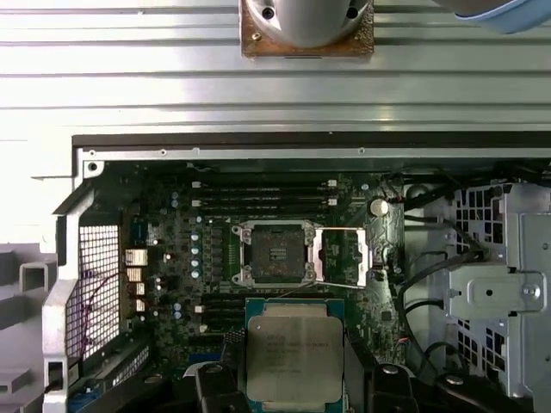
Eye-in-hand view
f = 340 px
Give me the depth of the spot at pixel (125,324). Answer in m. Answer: 0.354 meters
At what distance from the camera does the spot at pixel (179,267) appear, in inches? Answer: 15.1 inches
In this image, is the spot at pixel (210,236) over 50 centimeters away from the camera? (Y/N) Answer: N
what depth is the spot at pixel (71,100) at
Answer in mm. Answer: 410 millimeters
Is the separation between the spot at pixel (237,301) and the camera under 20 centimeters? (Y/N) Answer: N
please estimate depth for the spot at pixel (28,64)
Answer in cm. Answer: 41.1 centimeters
